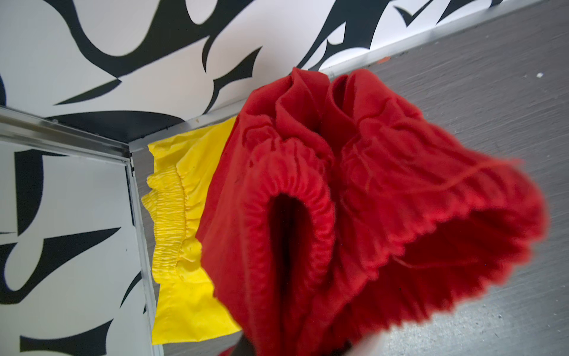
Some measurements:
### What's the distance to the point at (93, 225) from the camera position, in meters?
0.348 m

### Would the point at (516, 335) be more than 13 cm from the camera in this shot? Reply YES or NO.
YES

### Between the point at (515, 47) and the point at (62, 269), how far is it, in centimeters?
77.1 cm

